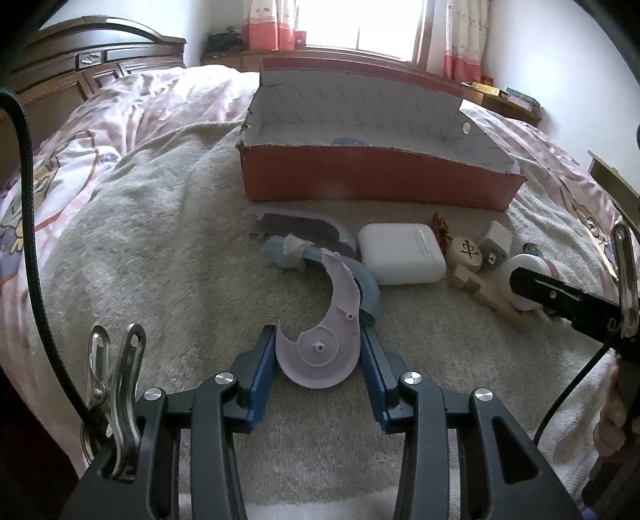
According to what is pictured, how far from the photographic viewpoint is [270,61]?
0.663 ft

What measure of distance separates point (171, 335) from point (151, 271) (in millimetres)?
49

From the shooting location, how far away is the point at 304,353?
11.1 centimetres

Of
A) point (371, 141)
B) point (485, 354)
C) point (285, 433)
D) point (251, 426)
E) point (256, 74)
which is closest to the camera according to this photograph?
point (251, 426)

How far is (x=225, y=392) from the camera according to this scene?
0.07 meters

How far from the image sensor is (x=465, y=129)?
26.5 cm

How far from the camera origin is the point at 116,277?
0.12m

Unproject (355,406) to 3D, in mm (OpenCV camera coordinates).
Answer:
(17, 68, 107)

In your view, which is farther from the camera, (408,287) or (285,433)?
(408,287)

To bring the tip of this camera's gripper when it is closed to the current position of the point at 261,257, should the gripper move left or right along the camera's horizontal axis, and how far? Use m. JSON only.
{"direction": "left", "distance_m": 0.037}

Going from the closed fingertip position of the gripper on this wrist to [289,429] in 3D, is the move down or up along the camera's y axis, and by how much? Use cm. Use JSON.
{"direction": "down", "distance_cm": 4.1}

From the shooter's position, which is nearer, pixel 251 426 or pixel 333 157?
pixel 251 426

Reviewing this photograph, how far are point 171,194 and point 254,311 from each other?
134mm

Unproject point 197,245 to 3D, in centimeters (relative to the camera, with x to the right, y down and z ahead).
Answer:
(-8.2, -1.6, 14.9)

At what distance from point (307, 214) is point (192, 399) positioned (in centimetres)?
12.4

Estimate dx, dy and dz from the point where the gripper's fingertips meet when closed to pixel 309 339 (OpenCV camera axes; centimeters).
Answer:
(-0.5, -0.1, -1.6)

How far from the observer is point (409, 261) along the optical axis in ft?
0.46

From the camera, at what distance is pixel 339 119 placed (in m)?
0.28

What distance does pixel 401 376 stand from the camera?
0.08 m

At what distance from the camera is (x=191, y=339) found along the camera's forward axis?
0.375 ft

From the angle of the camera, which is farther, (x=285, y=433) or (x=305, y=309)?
(x=305, y=309)

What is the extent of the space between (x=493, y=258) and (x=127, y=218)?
0.28m

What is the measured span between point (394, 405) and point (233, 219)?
15.5cm

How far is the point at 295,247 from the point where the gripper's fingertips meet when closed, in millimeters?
49

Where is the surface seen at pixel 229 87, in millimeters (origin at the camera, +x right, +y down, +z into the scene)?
(-182, -363, 368)

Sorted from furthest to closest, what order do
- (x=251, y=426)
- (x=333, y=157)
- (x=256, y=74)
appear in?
(x=256, y=74)
(x=333, y=157)
(x=251, y=426)

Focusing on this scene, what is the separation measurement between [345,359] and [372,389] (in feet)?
0.09
